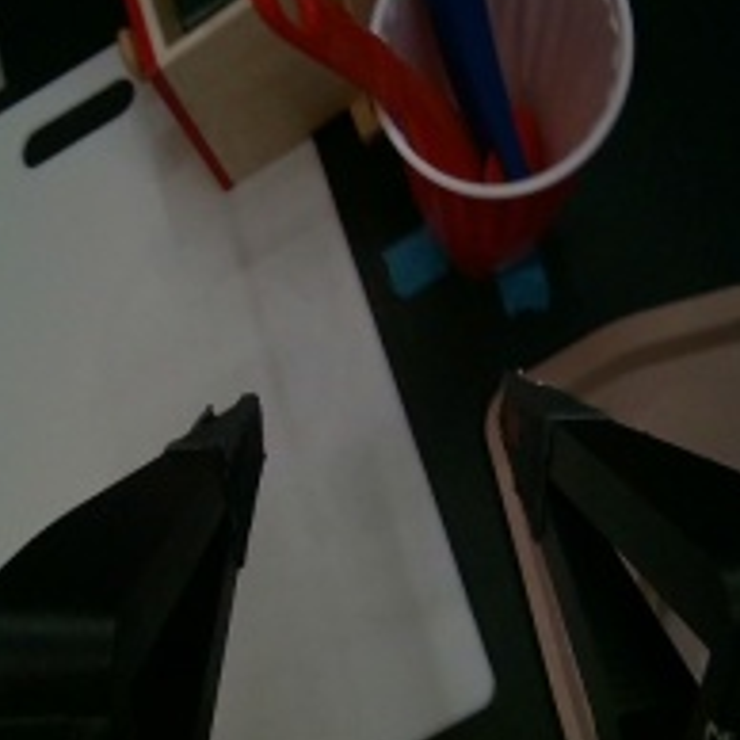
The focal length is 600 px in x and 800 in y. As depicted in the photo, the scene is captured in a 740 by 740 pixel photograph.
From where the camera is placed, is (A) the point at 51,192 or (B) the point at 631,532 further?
(A) the point at 51,192

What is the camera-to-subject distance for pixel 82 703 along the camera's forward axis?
0.231 ft

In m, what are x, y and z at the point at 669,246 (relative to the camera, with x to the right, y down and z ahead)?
(0.159, -0.050, 0.320)

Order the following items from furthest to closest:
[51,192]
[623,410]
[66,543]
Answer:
1. [51,192]
2. [623,410]
3. [66,543]

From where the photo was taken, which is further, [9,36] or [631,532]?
[9,36]

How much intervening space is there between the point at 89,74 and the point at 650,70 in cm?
36.1

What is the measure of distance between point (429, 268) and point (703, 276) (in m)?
0.14

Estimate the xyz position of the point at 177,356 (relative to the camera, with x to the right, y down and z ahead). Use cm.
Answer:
(-11.0, -0.6, 34.0)

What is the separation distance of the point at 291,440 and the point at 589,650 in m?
0.23

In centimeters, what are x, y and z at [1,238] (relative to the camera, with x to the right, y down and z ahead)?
(-23.8, -6.4, 37.6)

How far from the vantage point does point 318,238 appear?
0.35 m

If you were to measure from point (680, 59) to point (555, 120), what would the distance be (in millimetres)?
115

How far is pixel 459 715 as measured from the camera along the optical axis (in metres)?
0.28

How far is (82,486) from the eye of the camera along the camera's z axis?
32.9 cm

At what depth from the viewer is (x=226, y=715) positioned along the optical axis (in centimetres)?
29.3

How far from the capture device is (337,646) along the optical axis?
0.965ft

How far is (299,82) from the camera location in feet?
1.06

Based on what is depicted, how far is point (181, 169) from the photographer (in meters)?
0.37

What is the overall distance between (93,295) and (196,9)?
14.1 cm

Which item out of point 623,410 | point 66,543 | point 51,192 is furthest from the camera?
point 51,192

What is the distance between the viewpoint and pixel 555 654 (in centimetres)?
27.7

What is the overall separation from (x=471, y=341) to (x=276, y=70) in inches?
5.84
